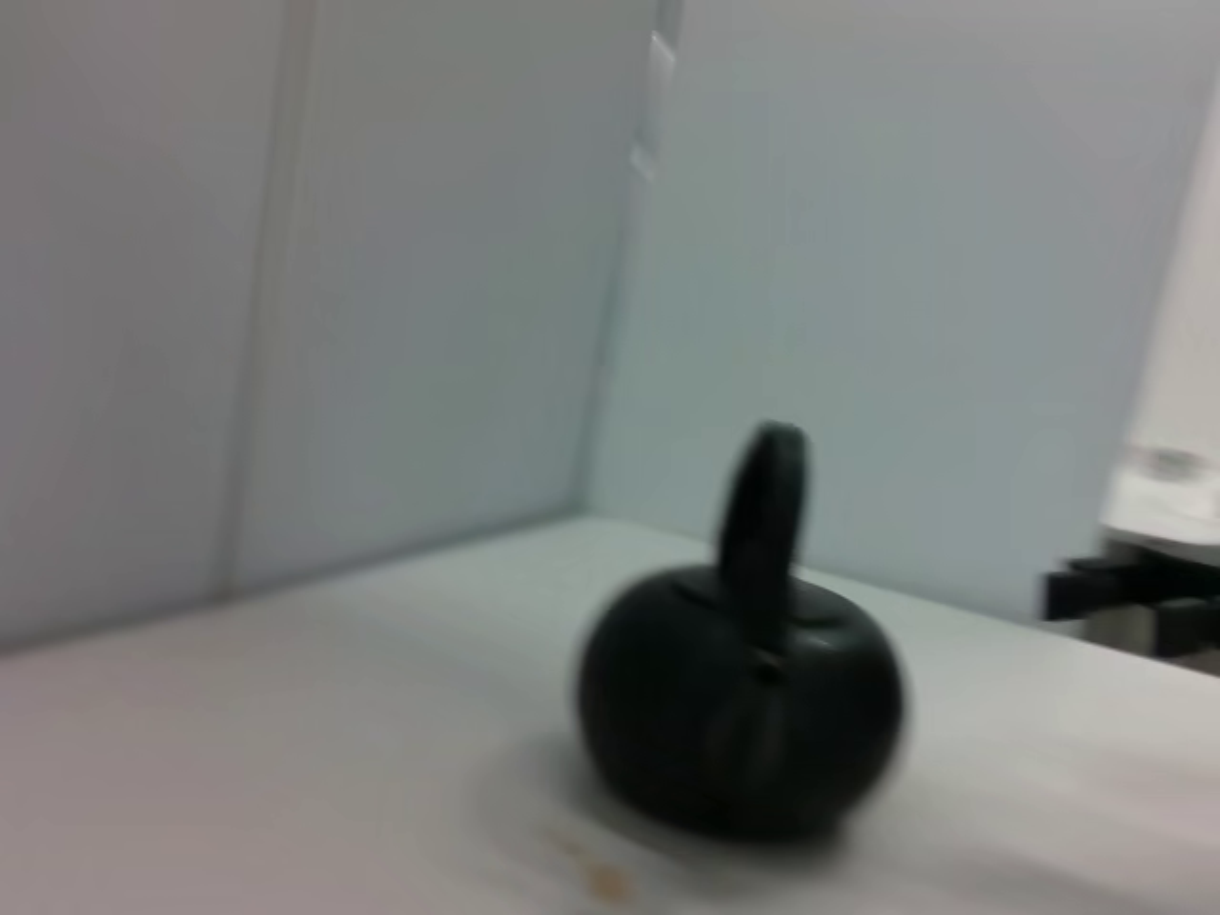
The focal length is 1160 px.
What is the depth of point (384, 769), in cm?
44.1
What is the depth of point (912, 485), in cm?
85.5
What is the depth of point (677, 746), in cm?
39.8
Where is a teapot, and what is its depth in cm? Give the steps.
Position in the image: (742, 692)
Edges: (660, 572), (888, 763)
Size in pixels = sqrt((888 - 660)**2 + (763 - 572)**2) = 297 px
Physical size ~ 10.7 cm
Depth = focal length * physical size / size in pixels = 1160 * 10.7 / 297 = 41.8 cm
